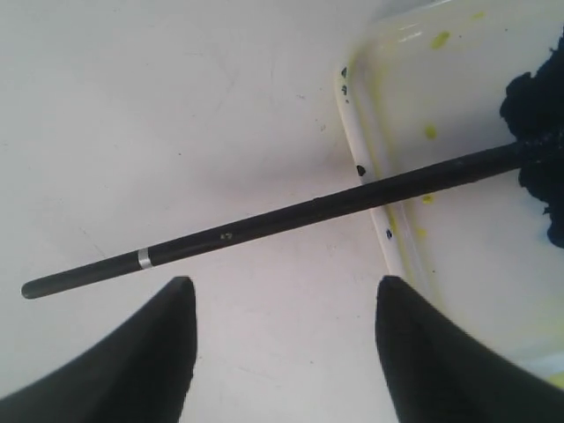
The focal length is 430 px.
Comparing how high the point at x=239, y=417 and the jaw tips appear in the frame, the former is lower.
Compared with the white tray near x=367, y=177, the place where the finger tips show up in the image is lower.
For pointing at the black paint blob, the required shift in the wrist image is up.
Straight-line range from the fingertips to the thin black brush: 8.2cm.
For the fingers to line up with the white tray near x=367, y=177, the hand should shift 4.1cm right.
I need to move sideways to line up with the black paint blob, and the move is 12.6cm right.
